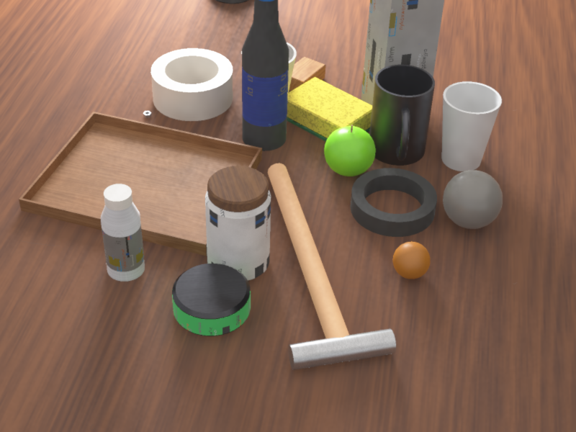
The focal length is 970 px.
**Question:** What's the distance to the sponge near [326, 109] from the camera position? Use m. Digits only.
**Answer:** 1.32

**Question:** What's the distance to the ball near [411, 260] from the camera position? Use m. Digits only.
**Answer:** 1.09

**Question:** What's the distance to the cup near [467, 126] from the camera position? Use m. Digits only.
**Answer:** 1.22

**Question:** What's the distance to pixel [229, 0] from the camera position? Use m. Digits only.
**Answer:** 1.60

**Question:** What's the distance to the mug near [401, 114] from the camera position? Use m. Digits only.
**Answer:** 1.23

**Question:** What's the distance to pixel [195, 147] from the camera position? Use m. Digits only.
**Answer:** 1.30

